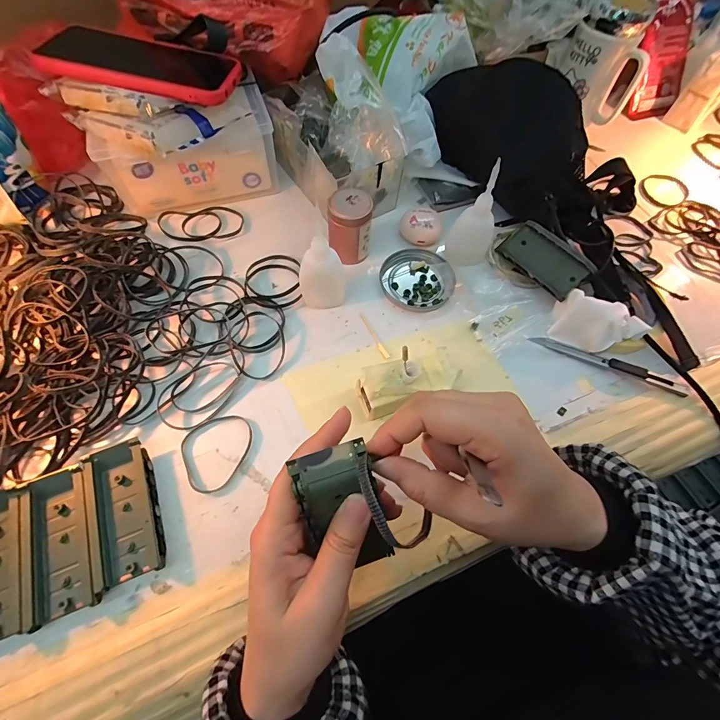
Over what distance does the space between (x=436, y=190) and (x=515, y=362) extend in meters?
0.249

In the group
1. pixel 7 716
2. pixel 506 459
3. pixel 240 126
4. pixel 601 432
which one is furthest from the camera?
pixel 240 126

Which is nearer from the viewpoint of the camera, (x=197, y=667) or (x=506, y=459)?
(x=506, y=459)

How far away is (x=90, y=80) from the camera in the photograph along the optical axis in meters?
0.331

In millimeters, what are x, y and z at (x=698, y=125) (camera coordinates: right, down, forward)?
(505, -350, 556)

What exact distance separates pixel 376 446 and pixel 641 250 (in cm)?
43.3

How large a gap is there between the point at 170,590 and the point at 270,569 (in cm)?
13.0

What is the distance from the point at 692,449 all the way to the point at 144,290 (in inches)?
21.06

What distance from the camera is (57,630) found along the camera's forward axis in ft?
0.827

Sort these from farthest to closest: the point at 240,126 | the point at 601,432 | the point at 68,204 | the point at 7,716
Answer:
the point at 68,204 > the point at 240,126 > the point at 601,432 > the point at 7,716

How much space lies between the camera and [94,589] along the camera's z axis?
0.253m

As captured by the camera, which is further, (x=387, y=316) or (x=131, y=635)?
(x=387, y=316)

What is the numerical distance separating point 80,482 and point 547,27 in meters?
0.655

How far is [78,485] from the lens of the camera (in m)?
0.282

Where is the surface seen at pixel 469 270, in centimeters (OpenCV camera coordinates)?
(12.2, -10.0, 41.4)

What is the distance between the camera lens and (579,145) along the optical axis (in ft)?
1.312

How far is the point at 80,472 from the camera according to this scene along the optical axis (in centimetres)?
28.7

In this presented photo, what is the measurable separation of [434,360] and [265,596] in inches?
8.40

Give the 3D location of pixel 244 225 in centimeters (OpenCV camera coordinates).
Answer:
(-13.5, -15.6, 43.3)

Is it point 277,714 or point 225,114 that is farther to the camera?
point 225,114

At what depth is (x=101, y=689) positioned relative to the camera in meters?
0.237

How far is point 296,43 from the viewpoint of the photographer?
1.358ft

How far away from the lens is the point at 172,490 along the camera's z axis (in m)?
0.297
